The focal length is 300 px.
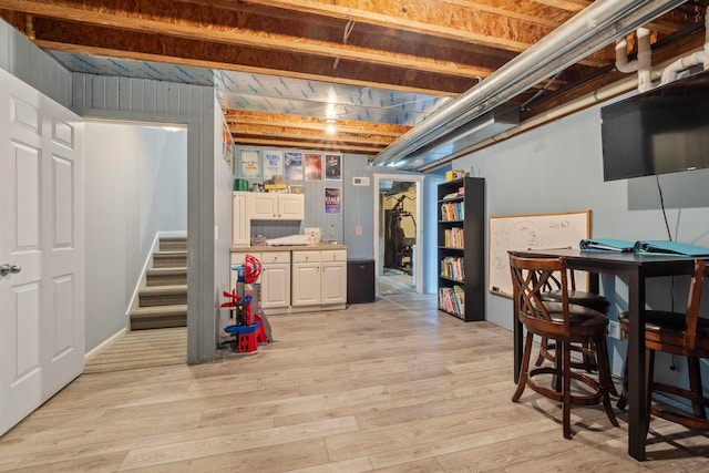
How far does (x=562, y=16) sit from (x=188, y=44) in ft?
8.67

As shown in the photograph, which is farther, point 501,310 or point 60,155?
point 501,310

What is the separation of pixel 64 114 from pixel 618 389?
4508mm

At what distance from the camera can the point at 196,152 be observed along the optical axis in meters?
2.59

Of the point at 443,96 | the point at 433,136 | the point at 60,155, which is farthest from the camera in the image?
the point at 433,136

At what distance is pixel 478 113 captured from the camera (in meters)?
2.78

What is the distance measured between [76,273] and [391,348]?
8.90 ft

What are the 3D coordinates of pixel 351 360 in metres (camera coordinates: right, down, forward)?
(-0.02, 1.11, 2.67)

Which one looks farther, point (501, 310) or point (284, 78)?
point (501, 310)

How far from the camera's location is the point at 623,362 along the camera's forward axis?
234cm

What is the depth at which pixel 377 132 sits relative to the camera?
4.04 meters

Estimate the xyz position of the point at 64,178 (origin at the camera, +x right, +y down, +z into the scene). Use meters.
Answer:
(-2.11, -0.42, 2.18)

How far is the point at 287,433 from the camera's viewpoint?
1.70 metres

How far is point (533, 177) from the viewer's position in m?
3.12

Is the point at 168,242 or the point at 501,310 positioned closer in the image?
the point at 501,310

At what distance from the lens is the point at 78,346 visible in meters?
2.34

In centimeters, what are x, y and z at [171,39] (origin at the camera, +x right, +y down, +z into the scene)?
(-137, -147, 224)

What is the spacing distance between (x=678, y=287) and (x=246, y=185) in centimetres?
468

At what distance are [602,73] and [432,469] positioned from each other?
304 centimetres

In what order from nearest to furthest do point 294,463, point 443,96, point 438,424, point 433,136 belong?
point 294,463, point 438,424, point 443,96, point 433,136

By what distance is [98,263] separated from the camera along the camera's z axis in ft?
9.73

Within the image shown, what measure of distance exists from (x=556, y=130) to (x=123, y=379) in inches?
170

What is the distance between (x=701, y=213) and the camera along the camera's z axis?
1.88 m
